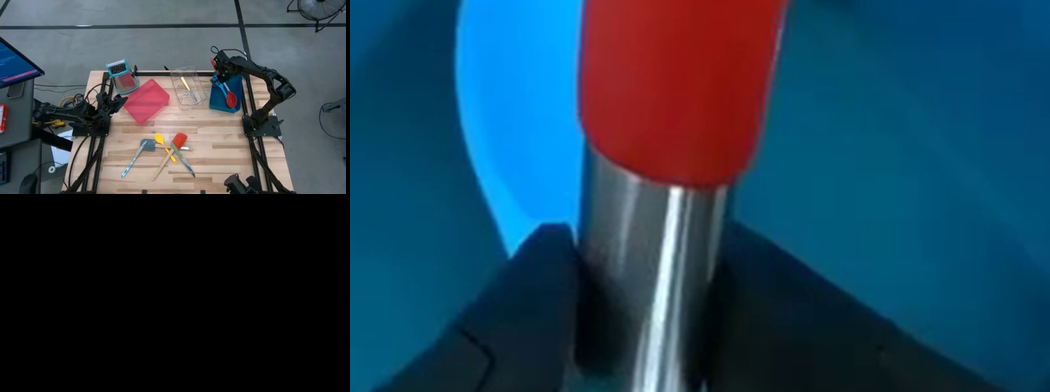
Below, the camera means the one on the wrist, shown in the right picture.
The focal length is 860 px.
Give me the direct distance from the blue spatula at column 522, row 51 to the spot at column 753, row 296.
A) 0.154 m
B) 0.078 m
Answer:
B)
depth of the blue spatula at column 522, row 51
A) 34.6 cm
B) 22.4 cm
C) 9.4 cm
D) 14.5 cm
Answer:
D)
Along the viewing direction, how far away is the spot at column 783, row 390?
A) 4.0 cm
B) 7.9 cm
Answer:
B)
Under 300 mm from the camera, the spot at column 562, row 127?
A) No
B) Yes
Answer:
B)
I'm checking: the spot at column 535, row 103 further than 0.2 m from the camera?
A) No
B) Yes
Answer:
A)
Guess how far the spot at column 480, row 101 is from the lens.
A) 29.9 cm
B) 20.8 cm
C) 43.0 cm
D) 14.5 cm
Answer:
D)
